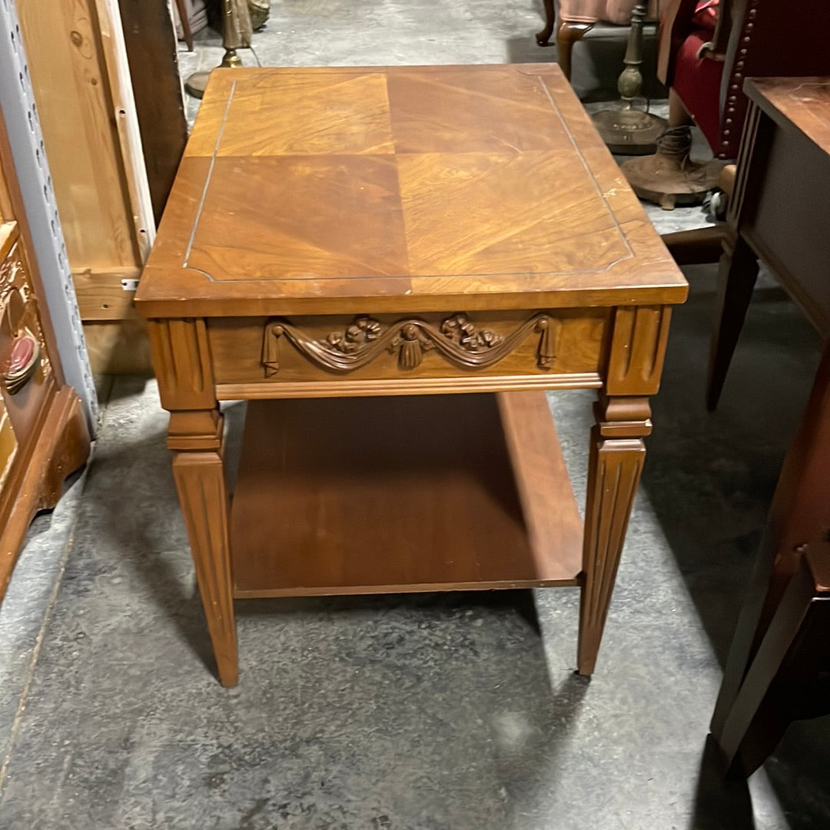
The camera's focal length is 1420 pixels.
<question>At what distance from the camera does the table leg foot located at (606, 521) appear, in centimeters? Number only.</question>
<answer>167.9</answer>
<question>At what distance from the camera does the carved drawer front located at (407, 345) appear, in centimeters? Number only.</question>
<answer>153.6</answer>
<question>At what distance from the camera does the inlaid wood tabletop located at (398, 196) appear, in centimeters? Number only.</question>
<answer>168.5</answer>
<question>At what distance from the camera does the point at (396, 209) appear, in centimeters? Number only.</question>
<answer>165.5</answer>
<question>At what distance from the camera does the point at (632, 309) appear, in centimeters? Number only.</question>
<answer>152.8</answer>
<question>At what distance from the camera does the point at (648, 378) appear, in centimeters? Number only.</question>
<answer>157.1</answer>
